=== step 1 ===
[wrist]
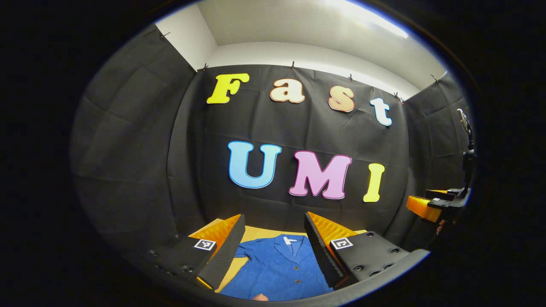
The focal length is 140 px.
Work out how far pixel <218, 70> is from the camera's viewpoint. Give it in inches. 33.8
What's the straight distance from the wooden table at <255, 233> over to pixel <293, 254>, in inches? 11.7
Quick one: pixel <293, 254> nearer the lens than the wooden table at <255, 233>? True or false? True
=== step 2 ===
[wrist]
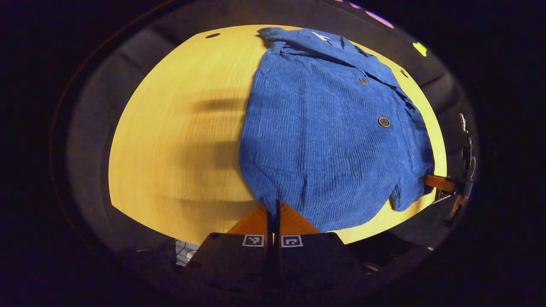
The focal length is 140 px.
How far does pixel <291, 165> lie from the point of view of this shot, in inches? 5.9
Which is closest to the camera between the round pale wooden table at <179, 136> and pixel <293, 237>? pixel <293, 237>
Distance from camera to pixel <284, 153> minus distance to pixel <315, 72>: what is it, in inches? -1.0
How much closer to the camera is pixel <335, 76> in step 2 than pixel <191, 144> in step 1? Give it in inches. 26.7
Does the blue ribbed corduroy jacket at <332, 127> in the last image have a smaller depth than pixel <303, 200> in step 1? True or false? True
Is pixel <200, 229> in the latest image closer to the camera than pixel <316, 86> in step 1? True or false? True
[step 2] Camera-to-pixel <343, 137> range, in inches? 6.3
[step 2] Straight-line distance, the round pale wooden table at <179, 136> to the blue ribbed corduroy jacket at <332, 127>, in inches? 8.5
